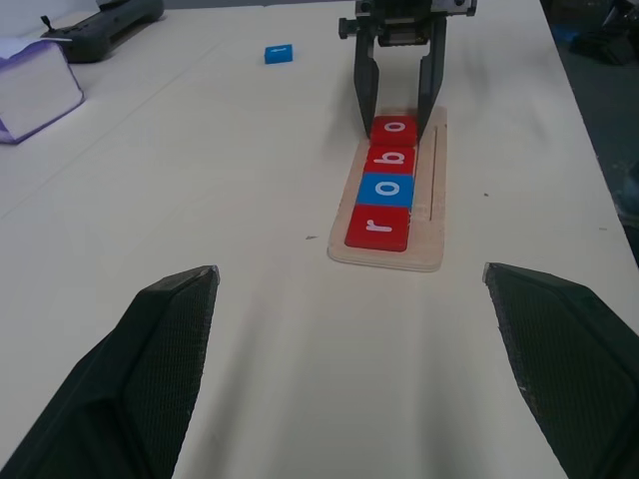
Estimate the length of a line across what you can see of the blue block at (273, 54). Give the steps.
Real size ≈ 3.5 cm
Edge pixels: (263, 56), (292, 52)
Apparent size = √((292 − 263)² + (56 − 52)²) = 29 px
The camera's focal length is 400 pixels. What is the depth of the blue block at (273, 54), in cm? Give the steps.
Distance = focal length × real size / apparent size = 400 × 3.5 / 29 = 48.3 cm
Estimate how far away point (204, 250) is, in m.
0.261
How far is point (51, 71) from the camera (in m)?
0.423
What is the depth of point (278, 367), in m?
0.196
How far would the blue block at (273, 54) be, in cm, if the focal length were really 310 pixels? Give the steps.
Distance = focal length × real size / apparent size = 310 × 3.5 / 29 = 37.4 cm
